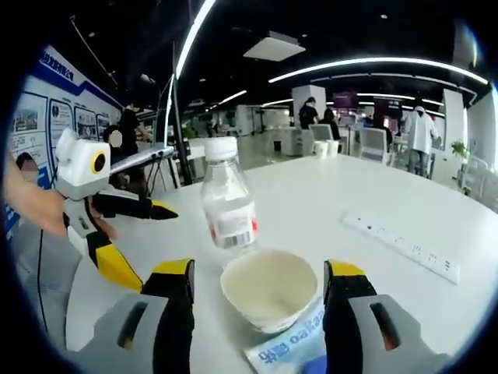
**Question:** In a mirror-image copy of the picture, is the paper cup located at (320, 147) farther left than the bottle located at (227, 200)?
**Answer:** yes

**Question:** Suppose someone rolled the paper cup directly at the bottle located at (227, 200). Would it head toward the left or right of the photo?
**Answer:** left

